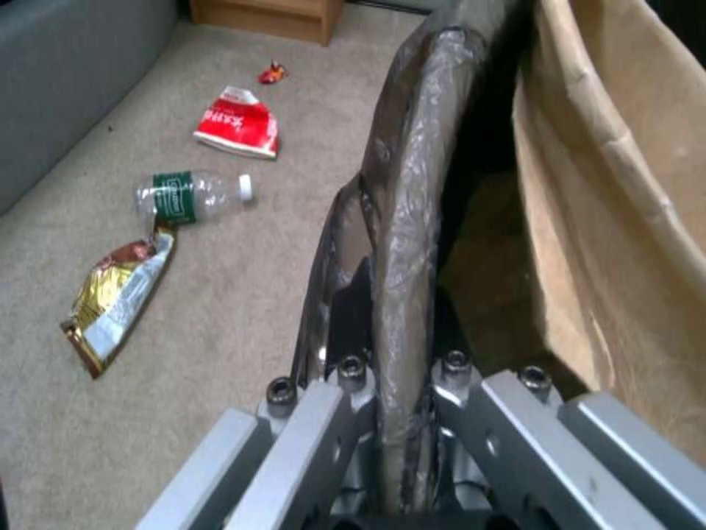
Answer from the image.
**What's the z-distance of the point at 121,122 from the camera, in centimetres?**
73.7

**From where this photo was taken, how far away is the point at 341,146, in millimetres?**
766

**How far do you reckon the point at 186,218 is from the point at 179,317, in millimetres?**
148

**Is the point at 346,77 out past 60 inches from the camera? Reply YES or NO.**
NO

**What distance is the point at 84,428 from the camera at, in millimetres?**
404

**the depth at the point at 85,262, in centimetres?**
53.4

